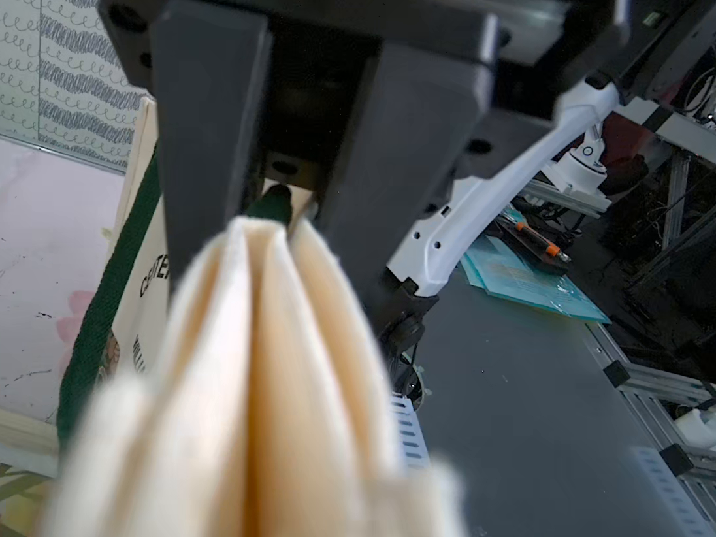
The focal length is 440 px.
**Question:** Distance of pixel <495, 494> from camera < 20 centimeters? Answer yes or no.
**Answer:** no

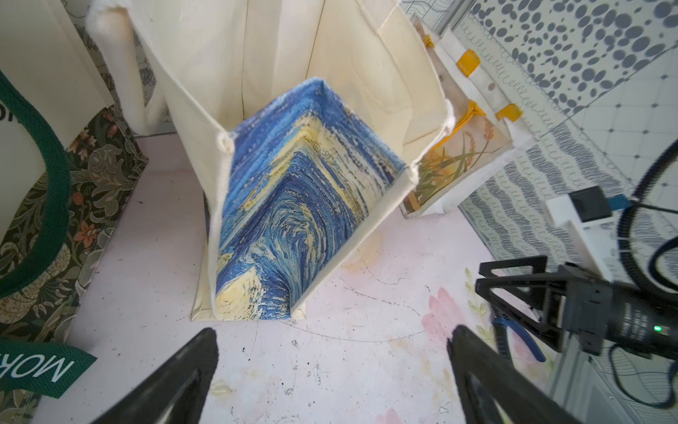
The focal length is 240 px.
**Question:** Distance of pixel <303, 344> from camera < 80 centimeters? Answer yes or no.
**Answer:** yes

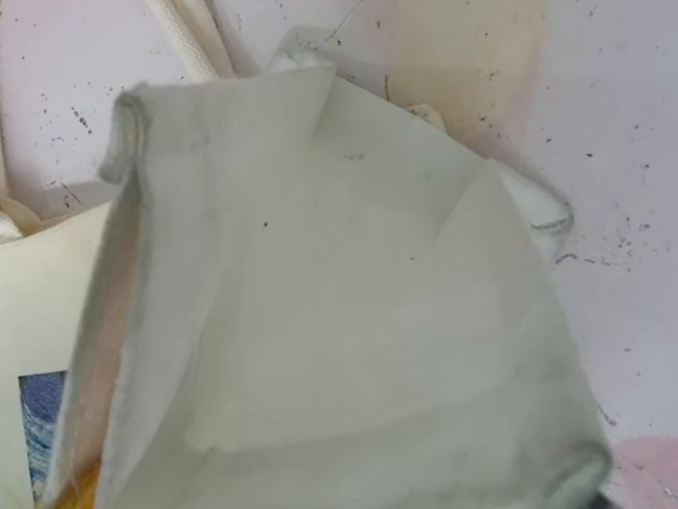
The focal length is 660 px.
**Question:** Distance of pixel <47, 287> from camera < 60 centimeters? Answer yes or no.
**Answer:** yes

